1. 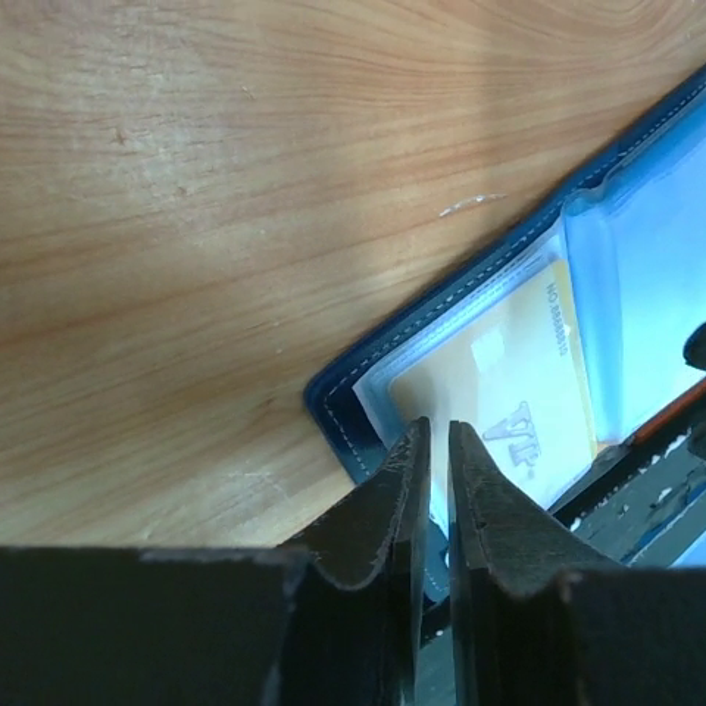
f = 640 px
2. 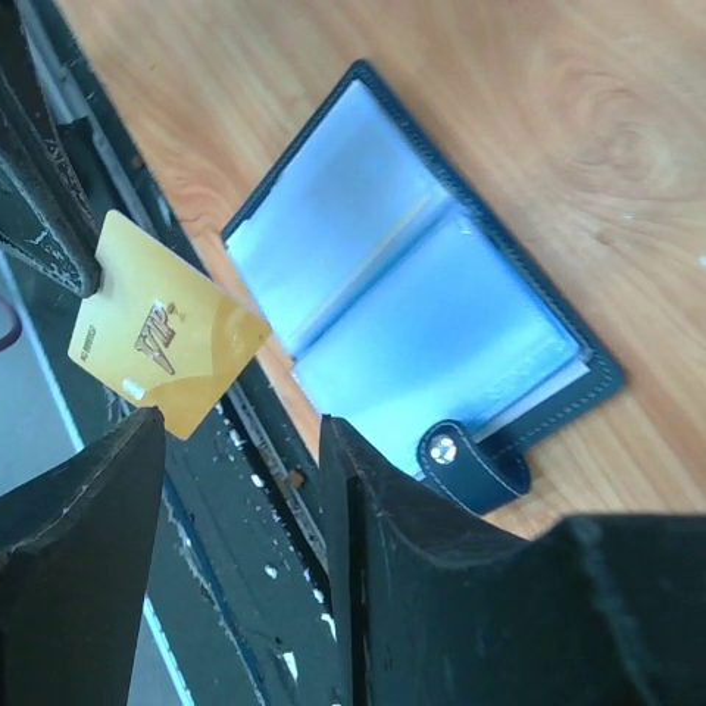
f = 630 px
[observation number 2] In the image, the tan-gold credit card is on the left.
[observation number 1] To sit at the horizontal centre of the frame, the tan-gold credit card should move left.
